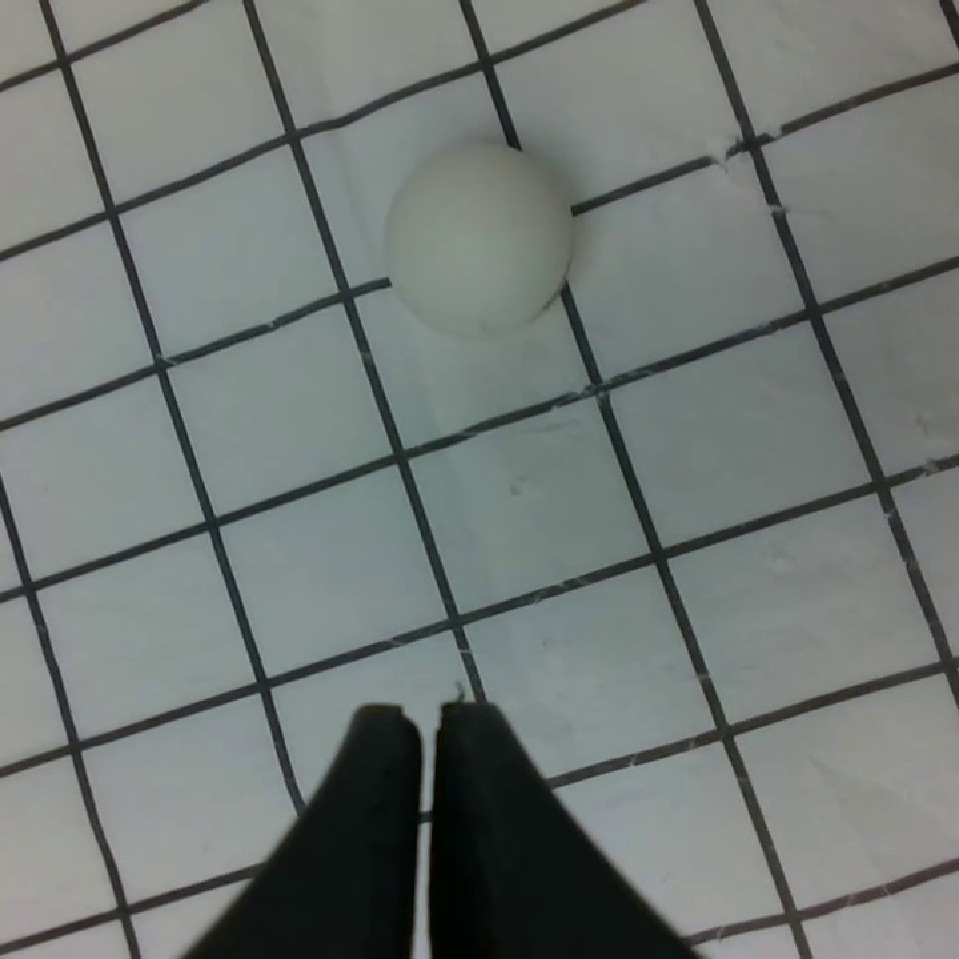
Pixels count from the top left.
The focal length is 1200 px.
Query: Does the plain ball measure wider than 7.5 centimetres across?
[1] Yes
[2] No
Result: [2]
